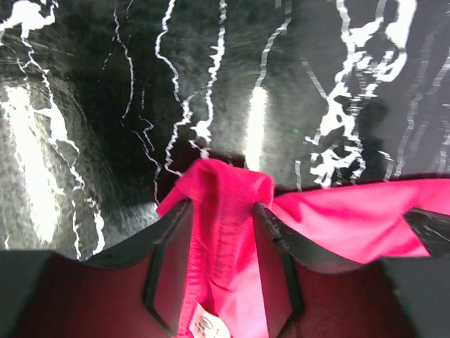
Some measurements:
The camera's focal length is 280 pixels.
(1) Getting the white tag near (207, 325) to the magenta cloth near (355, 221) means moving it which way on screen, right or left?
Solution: Right.
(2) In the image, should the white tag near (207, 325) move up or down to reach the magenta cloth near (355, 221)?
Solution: Up.
